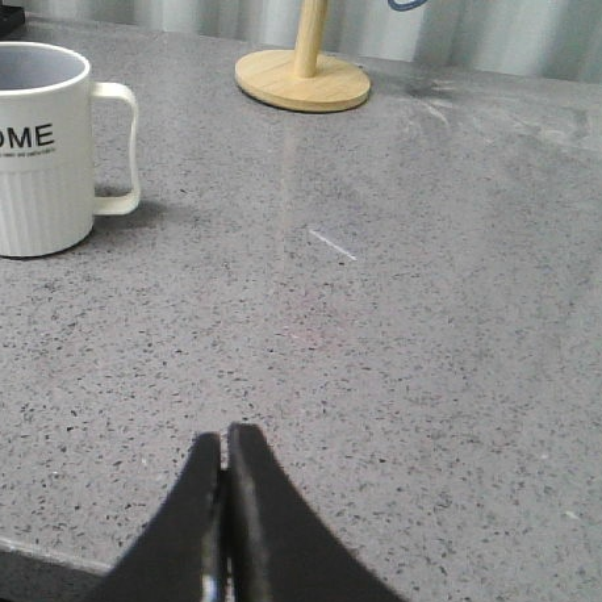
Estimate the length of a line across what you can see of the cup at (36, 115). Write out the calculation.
True size ≈ 11.6 cm
Endpoints: (17, 42), (70, 246)
Size in the image = sqrt((70 - 17)^2 + (246 - 42)^2) = 211 px
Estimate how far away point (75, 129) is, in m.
0.336
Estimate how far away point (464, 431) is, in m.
0.283
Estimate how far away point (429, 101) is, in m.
0.609
